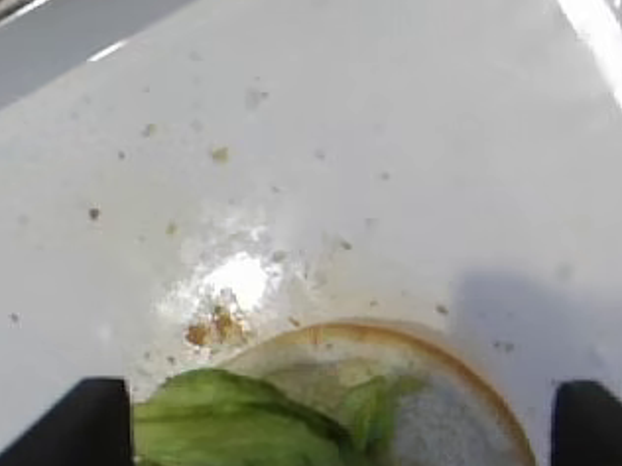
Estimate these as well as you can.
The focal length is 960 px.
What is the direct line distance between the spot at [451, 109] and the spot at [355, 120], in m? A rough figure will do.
Roughly 0.02 metres.
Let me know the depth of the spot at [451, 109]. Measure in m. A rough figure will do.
0.22 metres.
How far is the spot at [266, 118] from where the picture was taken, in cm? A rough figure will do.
Somewhere near 23 centimetres.
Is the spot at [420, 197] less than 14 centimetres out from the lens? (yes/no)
no
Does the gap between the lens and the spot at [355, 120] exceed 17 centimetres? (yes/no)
yes
